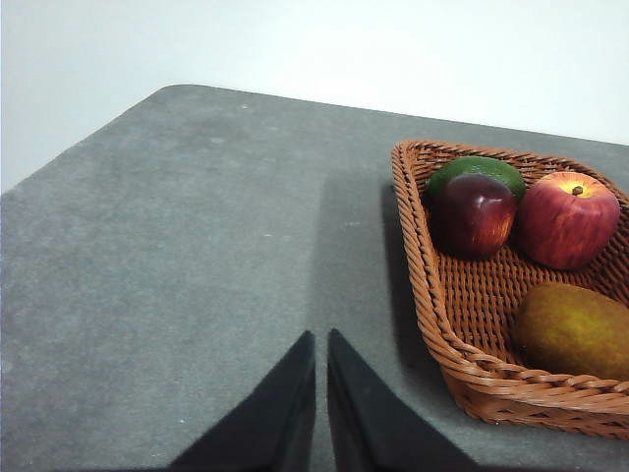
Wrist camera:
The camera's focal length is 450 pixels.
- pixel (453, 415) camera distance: 243 mm.
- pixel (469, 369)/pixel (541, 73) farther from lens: Pixel (541, 73).
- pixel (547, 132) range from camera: 705 mm.
